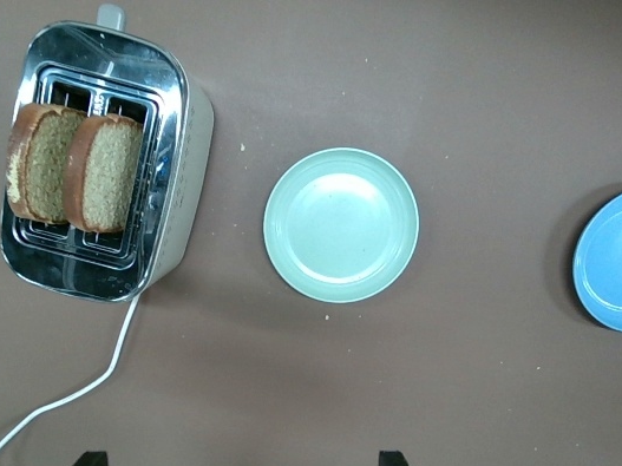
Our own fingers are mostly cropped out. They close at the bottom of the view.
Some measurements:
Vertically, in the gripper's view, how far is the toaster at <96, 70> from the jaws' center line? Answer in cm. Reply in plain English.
Measured in the wrist cam image, the toaster at <96, 70>'s vertical distance from the end effector's aim line is 23.3 cm up.

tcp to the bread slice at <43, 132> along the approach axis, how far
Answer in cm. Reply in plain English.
The along-axis distance from the fingertips to the bread slice at <43, 132> works out to 23.5 cm.

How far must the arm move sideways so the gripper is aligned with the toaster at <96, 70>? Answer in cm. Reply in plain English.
The side-to-side move that centers the gripper on the toaster at <96, 70> is 14.7 cm to the left.

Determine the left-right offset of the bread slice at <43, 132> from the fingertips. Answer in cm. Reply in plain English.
Compared with the fingertips, the bread slice at <43, 132> sits off to the side by 18.5 cm to the left.

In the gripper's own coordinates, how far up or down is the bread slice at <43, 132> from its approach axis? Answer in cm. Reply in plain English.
The up/down offset of the bread slice at <43, 132> from the tool axis, in the gripper's frame, is 17.4 cm up.

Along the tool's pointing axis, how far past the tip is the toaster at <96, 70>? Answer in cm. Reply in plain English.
The approach depth from the fingertips to the toaster at <96, 70> is about 25.6 cm.

